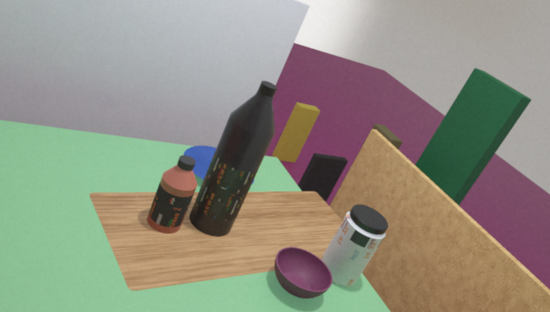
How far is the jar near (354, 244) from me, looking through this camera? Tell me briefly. The distance between the lens and the jar near (354, 244) is 912 millimetres.
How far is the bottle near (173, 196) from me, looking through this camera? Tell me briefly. The distance between the lens and the bottle near (173, 196) is 849 millimetres.
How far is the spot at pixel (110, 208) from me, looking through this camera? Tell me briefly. The distance between the lens and the spot at pixel (110, 208) is 885 millimetres.
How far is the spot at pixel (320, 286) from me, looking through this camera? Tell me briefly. The distance between the lens and the spot at pixel (320, 286) is 902 millimetres.
